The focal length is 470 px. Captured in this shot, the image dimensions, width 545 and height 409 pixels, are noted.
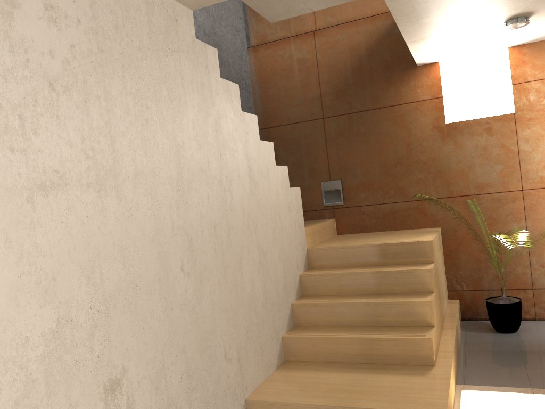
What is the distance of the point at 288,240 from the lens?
3.75m

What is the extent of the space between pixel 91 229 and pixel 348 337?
2.04 m

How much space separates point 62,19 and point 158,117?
64 centimetres

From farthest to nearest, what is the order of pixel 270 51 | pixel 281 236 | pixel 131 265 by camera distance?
pixel 270 51 > pixel 281 236 > pixel 131 265

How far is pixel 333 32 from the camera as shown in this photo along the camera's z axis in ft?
16.2

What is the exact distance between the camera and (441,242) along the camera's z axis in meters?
4.57

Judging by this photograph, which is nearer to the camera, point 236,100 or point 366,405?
point 366,405

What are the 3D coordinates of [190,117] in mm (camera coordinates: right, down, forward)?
(-450, -480, 2602)

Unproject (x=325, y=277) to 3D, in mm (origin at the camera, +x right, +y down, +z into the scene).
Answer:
(433, 592, 3819)

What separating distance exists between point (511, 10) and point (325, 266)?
239 centimetres

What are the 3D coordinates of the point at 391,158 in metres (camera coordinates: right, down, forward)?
(1.21, -0.46, 4.78)

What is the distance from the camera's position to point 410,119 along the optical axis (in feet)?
15.4

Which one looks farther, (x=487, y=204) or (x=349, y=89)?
(x=349, y=89)

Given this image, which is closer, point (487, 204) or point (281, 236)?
point (281, 236)

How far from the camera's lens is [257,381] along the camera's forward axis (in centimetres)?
302

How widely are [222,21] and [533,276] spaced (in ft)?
12.8

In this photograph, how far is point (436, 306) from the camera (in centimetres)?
347

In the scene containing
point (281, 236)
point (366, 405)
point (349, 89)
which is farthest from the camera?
point (349, 89)

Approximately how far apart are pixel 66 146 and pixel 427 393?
2268 mm

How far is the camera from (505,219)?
14.5 feet

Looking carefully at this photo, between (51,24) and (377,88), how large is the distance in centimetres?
361

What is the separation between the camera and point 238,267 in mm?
2944

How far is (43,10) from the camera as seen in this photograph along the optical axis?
174 centimetres
